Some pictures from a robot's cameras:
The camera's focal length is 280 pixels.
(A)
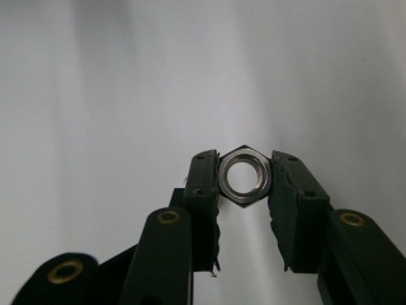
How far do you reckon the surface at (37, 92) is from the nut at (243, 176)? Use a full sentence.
As the crow flies, the surface at (37, 92) to the nut at (243, 176) is 151 mm.
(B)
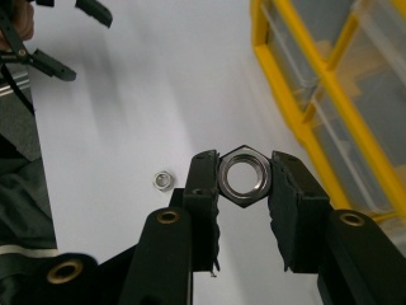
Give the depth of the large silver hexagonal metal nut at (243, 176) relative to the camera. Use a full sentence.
The range from the camera to the large silver hexagonal metal nut at (243, 176) is 322 mm.
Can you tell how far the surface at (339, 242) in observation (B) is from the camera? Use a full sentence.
Seen from the camera, the surface at (339, 242) in observation (B) lies at a depth of 62 mm.
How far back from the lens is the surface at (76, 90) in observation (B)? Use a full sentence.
From the lens, the surface at (76, 90) in observation (B) is about 399 mm away.
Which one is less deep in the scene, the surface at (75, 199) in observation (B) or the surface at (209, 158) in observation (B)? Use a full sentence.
Comparing the surface at (75, 199) in observation (B) with the surface at (209, 158) in observation (B), the nearer to the camera is the surface at (209, 158) in observation (B).
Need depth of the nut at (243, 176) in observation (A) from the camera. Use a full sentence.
From the look of it, the nut at (243, 176) in observation (A) is 157 mm from the camera.
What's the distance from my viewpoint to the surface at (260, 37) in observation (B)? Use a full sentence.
In camera coordinates, the surface at (260, 37) in observation (B) has a depth of 347 mm.
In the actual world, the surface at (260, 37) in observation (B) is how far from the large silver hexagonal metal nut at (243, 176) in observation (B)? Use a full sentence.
From the surface at (260, 37) in observation (B) to the large silver hexagonal metal nut at (243, 176) in observation (B) it is 177 mm.
